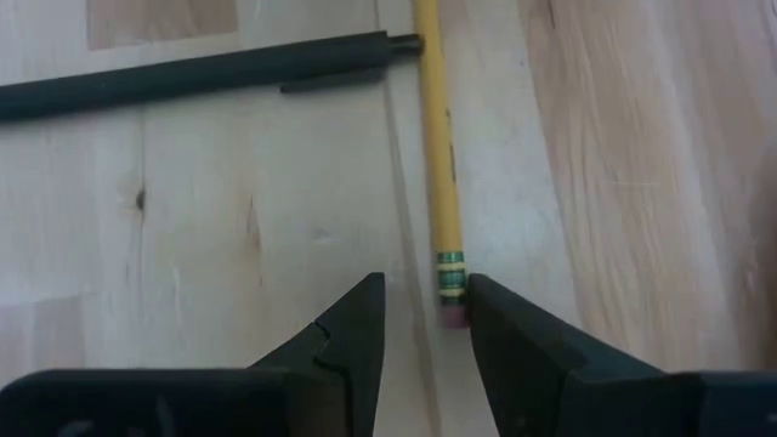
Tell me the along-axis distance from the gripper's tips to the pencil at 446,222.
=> 0.4 inches
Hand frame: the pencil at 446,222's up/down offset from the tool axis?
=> Up: 0.6 inches
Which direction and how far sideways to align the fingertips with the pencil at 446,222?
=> Right: 0.2 inches
